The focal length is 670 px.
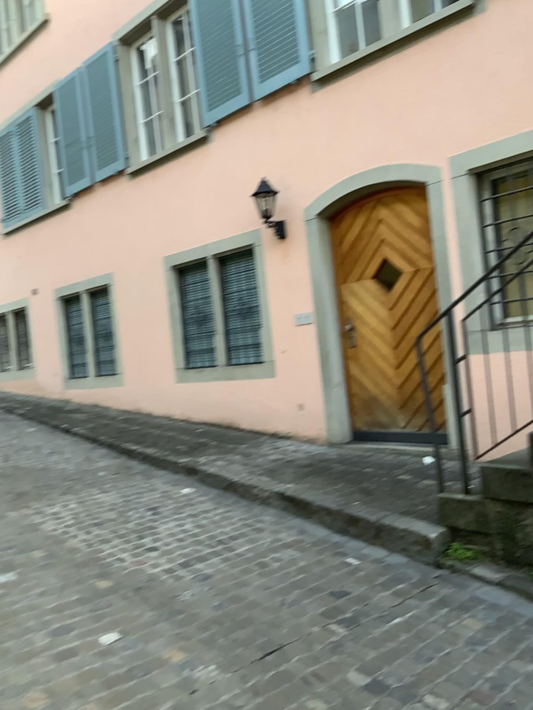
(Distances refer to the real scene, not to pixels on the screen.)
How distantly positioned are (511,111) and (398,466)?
2513 millimetres

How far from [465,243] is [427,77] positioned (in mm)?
1255

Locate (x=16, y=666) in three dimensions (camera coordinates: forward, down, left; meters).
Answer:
(2.66, 1.23, 0.99)

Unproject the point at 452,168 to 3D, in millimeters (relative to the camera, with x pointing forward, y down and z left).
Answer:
(4724, -1315, -1306)

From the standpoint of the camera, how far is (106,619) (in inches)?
120

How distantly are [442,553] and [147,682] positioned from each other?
1.77 metres

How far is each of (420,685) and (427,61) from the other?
4.13 metres

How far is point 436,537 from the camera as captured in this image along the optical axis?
3693 mm

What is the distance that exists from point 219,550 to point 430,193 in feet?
9.68

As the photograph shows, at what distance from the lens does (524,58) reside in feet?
14.2

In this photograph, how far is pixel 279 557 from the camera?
374 cm

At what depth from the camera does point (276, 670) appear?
2.64 metres

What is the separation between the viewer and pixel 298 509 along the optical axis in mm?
4387

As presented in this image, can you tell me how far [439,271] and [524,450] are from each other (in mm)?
1788

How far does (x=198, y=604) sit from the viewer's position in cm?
319

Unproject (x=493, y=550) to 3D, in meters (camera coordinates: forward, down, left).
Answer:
(3.50, 1.02, -1.18)

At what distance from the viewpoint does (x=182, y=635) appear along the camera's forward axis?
9.51ft

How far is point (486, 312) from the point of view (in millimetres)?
4496
